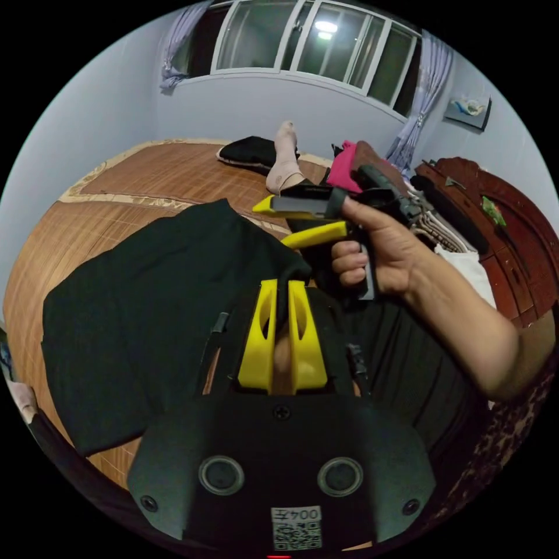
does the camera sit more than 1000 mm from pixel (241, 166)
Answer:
No.
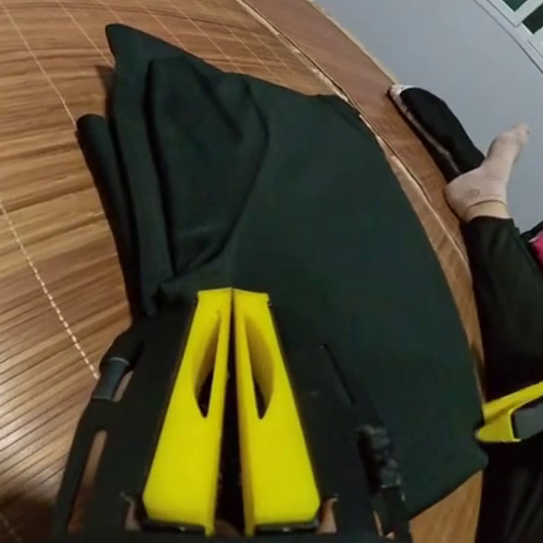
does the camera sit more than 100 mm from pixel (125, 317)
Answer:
Yes.
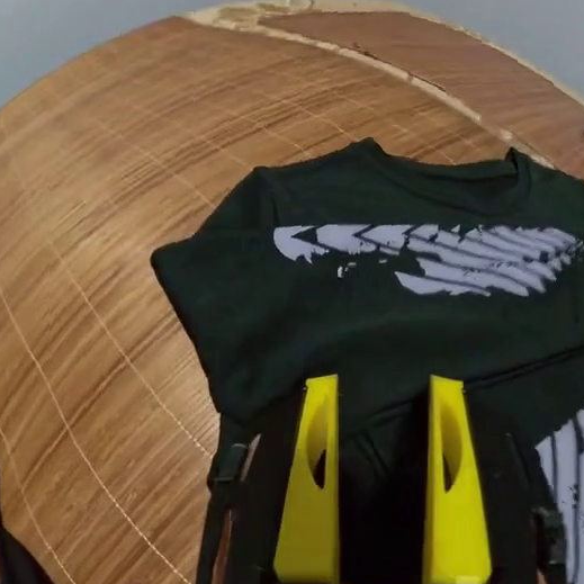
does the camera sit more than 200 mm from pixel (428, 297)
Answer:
Yes.
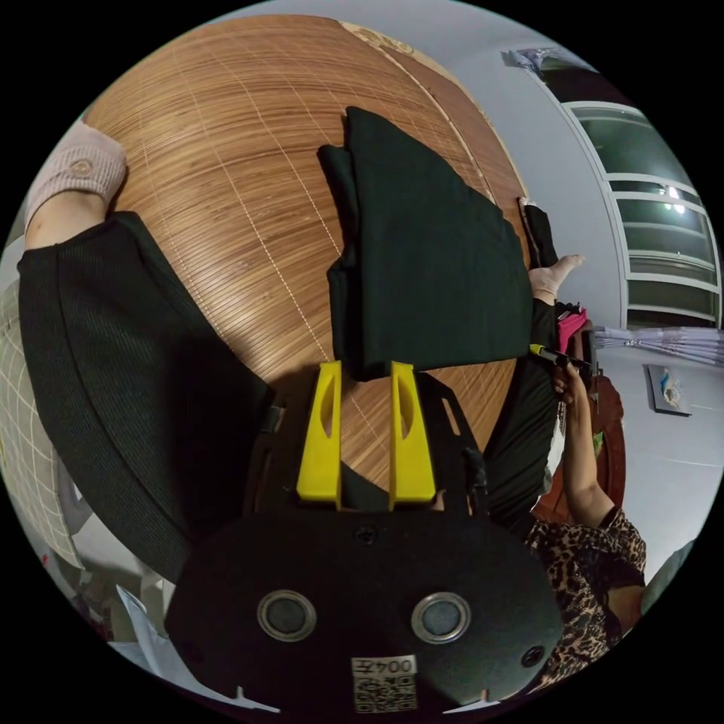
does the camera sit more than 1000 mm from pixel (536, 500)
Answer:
No.
